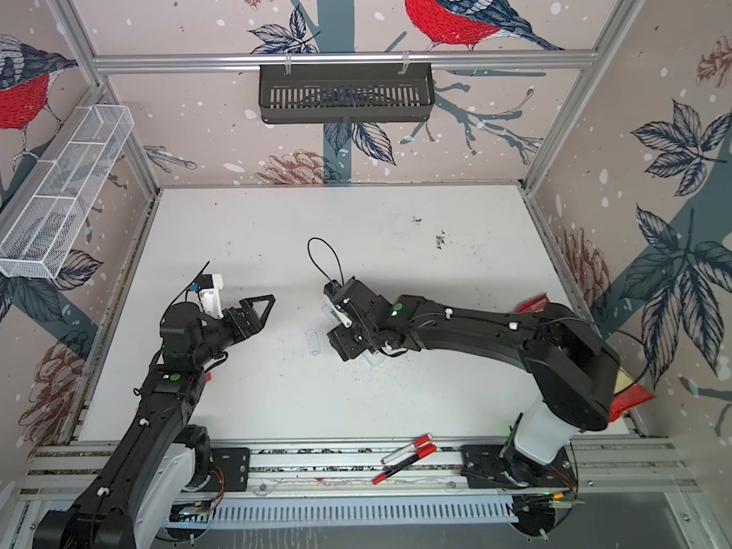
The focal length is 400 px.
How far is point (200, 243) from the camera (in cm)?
111.2
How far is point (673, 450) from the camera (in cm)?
76.7
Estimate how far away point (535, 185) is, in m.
1.25
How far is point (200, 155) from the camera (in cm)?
122.2
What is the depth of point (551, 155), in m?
1.17
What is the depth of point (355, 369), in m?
0.88
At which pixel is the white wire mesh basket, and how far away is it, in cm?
(42, 237), 72.9 cm
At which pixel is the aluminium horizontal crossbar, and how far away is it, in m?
(100, 64), 0.964 m
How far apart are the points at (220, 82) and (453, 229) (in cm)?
75.5
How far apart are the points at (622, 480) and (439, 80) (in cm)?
92.9
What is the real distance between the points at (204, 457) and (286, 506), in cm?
18.3
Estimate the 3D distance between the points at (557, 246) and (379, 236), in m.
0.51
